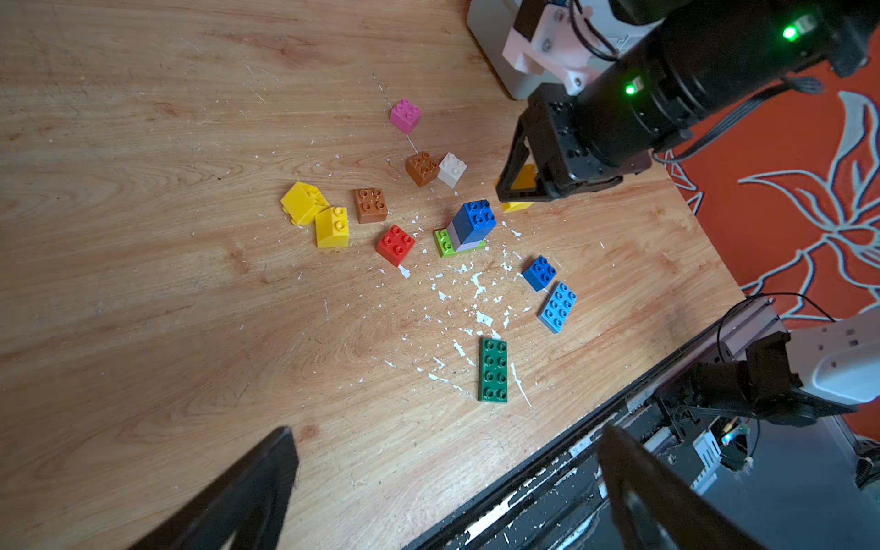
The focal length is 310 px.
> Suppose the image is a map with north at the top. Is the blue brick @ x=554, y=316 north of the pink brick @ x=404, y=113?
No
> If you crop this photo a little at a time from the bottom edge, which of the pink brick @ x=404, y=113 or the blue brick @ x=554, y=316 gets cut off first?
The blue brick
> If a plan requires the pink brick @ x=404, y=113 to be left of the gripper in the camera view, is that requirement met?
Yes
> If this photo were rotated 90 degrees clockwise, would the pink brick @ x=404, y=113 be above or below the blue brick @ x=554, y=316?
Above
